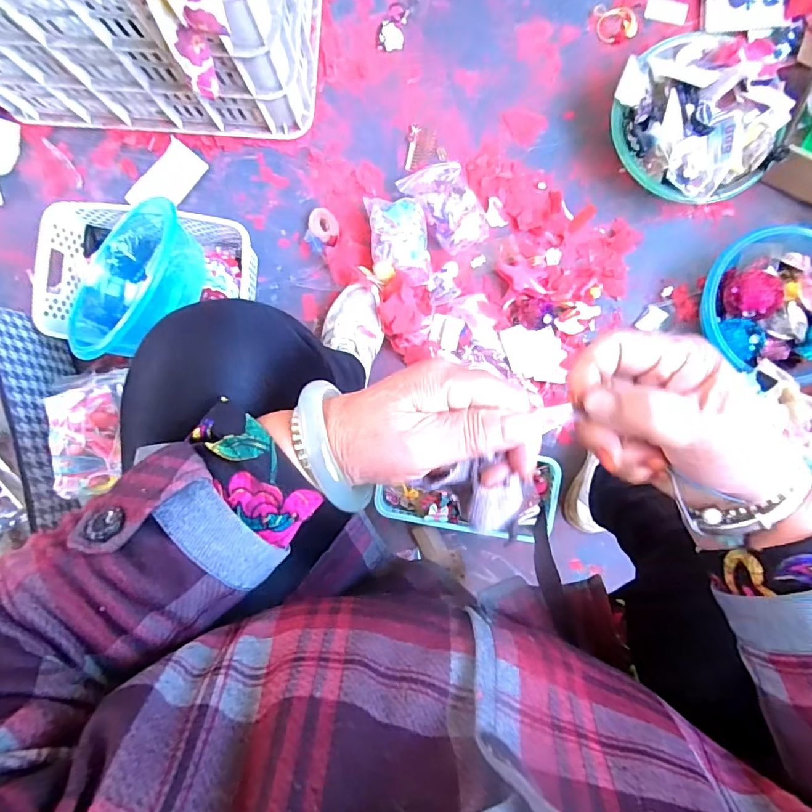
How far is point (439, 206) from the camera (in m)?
0.71
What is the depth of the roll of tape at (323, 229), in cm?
74.1
